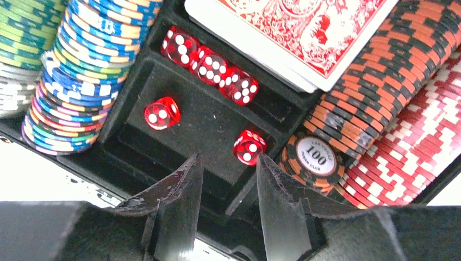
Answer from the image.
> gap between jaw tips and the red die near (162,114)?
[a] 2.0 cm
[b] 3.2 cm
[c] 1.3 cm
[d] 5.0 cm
[d]
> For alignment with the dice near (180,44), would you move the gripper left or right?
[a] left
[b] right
[a]
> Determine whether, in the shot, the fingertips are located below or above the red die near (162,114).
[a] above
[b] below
[b]
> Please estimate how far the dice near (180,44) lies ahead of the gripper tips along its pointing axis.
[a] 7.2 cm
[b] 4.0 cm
[b]
